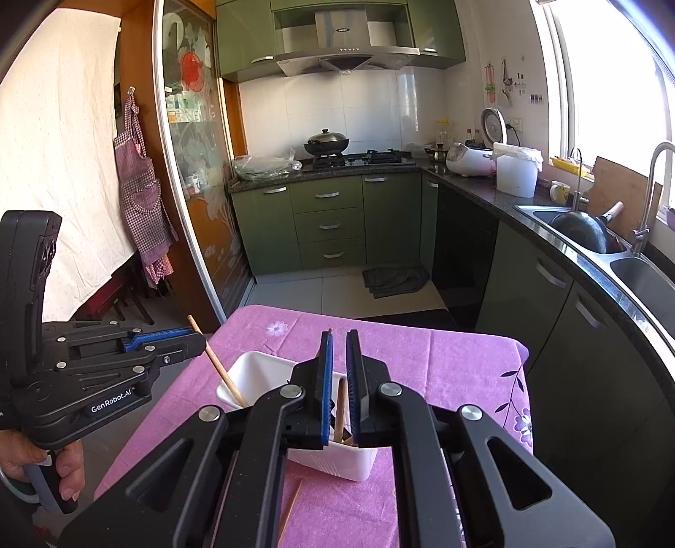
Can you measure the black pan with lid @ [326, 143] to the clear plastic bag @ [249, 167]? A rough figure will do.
around 0.55 m

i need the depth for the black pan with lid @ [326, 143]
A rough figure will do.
around 1.59 m

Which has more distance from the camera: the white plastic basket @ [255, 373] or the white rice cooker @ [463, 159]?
the white rice cooker

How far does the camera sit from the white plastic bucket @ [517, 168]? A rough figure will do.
around 0.83 m

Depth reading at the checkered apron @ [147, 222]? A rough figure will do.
around 1.02 m

